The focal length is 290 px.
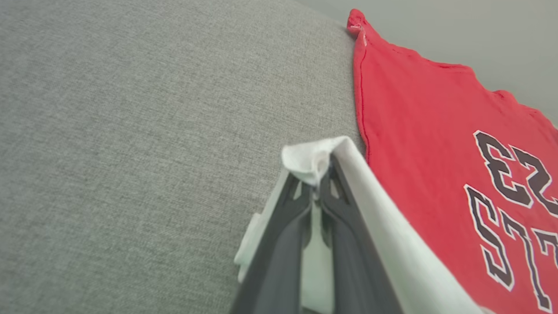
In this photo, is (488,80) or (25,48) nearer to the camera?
(25,48)

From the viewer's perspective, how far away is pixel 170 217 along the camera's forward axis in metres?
0.134

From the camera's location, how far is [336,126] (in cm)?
19.8

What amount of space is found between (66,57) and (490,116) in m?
0.379

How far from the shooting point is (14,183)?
0.124 meters

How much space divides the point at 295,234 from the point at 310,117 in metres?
0.136

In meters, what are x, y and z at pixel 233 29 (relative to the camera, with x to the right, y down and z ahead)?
(-0.038, -0.107, 0.235)

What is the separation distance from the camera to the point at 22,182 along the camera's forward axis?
0.125 m

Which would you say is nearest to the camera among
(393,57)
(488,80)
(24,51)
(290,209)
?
(290,209)

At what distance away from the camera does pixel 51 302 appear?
0.353ft

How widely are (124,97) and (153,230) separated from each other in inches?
3.14

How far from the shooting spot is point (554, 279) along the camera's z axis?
17.5 centimetres

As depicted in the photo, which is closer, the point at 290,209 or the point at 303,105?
the point at 290,209

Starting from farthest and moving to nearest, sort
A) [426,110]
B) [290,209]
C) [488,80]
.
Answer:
[488,80]
[426,110]
[290,209]

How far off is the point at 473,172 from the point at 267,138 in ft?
0.552

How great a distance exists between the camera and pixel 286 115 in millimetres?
190

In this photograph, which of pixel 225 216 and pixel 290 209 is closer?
pixel 290 209

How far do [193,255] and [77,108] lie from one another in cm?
9.8

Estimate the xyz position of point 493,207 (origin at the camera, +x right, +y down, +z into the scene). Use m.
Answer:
(0.158, 0.038, 0.195)

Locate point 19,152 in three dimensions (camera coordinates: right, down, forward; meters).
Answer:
(-0.115, -0.002, 0.131)

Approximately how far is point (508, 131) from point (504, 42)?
1.216ft

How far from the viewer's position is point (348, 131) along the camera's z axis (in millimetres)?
200

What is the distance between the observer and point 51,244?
0.116 m
